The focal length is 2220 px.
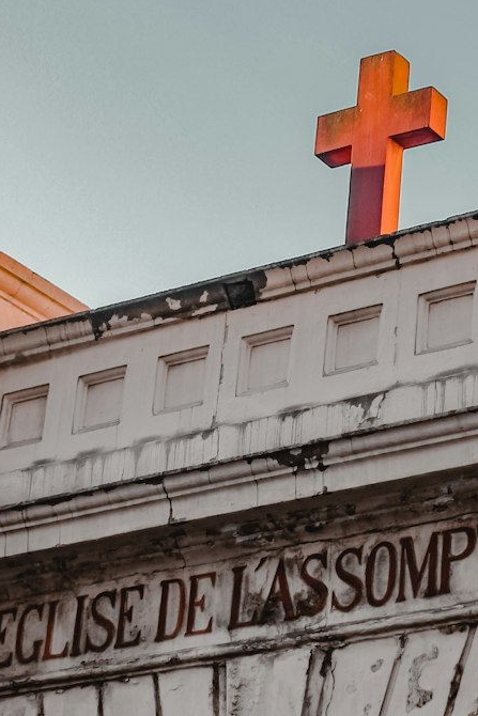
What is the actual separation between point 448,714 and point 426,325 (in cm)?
159

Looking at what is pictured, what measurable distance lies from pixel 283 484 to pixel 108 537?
32.0 inches

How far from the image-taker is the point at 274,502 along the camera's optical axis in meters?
8.43

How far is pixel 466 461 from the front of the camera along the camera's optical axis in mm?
8000

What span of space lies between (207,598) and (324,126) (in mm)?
2367

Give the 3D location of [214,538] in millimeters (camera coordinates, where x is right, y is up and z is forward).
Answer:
(-96, -705, 8695)

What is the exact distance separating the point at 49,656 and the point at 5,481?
84cm

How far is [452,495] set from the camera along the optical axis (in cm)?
816

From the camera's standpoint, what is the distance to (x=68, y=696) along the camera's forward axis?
8.82 metres

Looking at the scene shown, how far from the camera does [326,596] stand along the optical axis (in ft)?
27.4

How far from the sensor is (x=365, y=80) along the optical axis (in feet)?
32.3

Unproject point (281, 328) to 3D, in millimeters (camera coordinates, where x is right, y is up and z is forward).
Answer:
(174, 119, 9001)

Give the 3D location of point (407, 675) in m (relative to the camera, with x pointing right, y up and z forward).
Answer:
(0.61, -1.15, 8.02)

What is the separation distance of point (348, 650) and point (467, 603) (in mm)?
515

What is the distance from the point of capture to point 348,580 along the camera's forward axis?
27.4 feet

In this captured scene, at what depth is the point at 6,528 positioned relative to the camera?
9.01 meters

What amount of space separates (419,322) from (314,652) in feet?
4.46

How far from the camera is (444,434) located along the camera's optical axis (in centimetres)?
805
